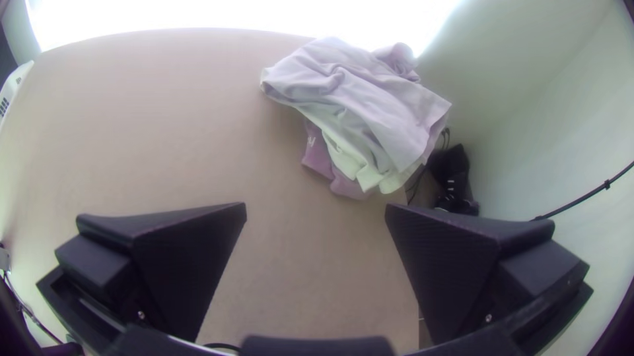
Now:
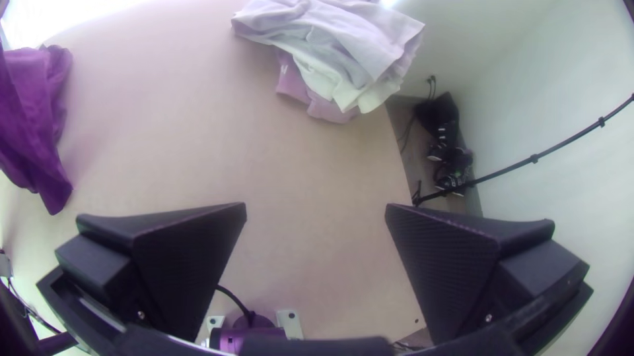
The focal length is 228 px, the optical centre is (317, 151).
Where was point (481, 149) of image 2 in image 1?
[487, 205]
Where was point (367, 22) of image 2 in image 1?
[397, 102]
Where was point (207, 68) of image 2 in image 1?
[234, 127]
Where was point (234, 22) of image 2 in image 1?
[265, 84]
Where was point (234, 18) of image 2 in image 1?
[266, 81]
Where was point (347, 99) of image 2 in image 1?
[369, 181]
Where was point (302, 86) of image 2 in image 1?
[327, 161]
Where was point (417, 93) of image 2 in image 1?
hidden
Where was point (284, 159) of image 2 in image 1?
[304, 232]
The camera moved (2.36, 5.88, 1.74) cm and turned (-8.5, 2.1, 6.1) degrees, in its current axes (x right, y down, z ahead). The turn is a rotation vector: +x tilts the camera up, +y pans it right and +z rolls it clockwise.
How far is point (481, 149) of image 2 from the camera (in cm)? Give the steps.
Same point in image 1: (487, 205)
Lens distortion: too large to triangulate
Estimated depth ≈ 133.6 cm
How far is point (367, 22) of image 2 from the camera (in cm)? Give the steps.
Same point in image 1: (397, 102)
Lens distortion: too large to triangulate
Estimated depth ≈ 28.7 cm
